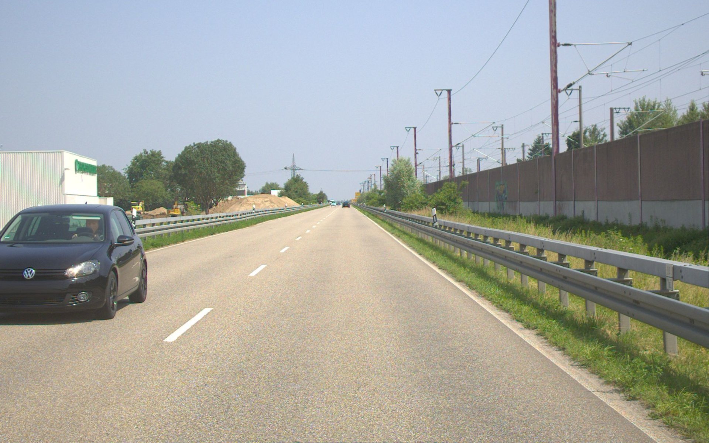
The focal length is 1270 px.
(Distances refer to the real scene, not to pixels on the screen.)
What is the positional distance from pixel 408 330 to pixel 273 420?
6171 mm

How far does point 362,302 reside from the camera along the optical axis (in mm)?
18899

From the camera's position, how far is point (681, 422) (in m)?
8.57

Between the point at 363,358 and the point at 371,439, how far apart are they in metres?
4.12

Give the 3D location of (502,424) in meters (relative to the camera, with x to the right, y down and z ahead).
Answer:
(1.04, 1.43, 8.76)

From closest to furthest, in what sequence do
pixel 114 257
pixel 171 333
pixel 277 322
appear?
1. pixel 171 333
2. pixel 277 322
3. pixel 114 257

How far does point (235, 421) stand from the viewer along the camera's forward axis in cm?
870

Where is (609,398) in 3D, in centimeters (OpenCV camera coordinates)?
(200, 140, 984)

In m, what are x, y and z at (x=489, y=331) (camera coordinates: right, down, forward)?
(1.61, 1.33, 14.83)

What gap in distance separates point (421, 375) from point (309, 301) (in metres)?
7.84

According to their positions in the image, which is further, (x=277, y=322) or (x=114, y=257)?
(x=114, y=257)

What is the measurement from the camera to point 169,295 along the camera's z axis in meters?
19.6

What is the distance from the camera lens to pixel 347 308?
1768 centimetres

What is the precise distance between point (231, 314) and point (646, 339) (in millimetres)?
5760

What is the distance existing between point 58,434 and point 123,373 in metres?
2.93

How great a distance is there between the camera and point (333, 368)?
38.1 feet

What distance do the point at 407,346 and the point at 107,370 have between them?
344 cm

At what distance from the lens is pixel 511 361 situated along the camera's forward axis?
1212cm

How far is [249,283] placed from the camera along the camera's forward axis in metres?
22.7

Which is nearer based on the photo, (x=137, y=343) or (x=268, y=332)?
(x=137, y=343)

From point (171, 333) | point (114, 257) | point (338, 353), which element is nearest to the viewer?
point (338, 353)

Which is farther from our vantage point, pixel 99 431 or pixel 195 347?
pixel 195 347

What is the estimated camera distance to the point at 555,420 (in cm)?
893
